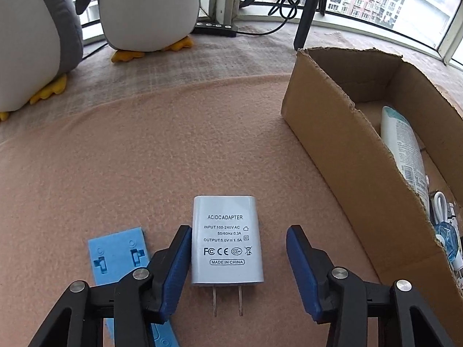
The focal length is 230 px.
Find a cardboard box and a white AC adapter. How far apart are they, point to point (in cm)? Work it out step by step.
Cardboard box: at (337, 93), depth ≈ 11.1 cm
White AC adapter: at (226, 228), depth ≈ 10.8 cm
Gap across the image ≈ 9.3 cm
Depth gap = 11.1 - 10.8 = 0.3 cm
Distance = √(gap across the image² + depth gap²) = √(9.3² + 0.3²) = 9.3 cm
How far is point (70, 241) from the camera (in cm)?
10.7
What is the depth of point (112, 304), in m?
0.061
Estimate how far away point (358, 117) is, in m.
0.102
